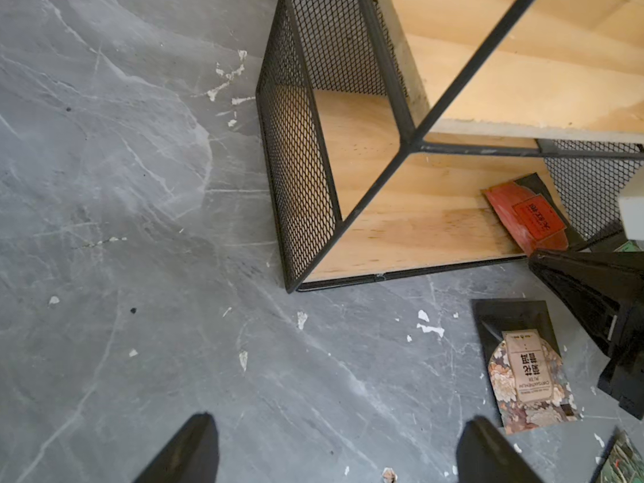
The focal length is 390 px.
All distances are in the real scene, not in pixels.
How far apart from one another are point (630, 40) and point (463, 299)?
0.19 meters

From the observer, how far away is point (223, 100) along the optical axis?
0.30 meters

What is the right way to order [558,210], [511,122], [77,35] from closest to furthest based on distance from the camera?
[511,122]
[77,35]
[558,210]

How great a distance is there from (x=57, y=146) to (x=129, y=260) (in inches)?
3.26

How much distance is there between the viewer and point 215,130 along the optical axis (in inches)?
11.27

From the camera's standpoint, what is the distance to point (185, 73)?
29.4 cm

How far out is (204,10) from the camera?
32.3 cm

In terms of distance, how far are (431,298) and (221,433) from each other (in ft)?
0.56

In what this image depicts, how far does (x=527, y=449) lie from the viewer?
0.921 feet

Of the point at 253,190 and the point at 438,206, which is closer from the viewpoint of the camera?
the point at 253,190

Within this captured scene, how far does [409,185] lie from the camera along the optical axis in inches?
12.30

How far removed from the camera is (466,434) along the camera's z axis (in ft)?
0.30

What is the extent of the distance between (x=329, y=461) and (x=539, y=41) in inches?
9.28

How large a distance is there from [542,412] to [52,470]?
314 millimetres

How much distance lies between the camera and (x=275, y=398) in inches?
9.29

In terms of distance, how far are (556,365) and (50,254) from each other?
36.5 cm

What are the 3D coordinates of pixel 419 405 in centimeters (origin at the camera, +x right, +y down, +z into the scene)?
(6.6, 10.3, 26.5)

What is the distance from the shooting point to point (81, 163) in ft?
0.80

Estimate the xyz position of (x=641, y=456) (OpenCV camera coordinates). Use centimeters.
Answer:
(26.2, 16.4, 31.7)

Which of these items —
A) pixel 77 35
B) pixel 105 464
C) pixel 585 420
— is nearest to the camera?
pixel 105 464

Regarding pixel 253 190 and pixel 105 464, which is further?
pixel 253 190

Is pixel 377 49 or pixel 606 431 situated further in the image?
pixel 606 431

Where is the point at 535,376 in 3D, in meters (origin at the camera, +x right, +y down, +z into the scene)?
(0.167, 0.097, 0.301)
